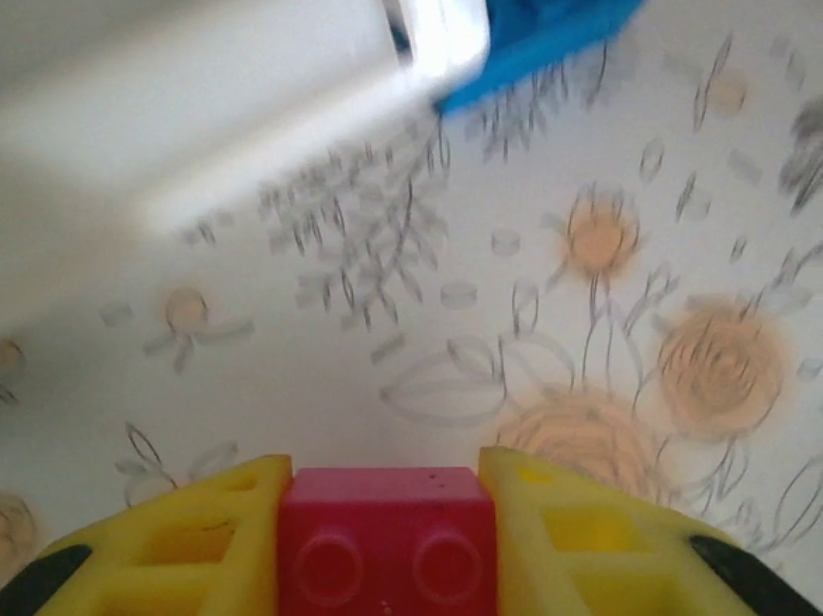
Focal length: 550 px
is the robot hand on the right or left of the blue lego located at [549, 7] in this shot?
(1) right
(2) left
2
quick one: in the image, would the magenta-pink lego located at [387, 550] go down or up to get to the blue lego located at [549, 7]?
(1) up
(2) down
1
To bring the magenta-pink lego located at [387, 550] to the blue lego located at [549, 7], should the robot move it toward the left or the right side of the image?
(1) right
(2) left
1
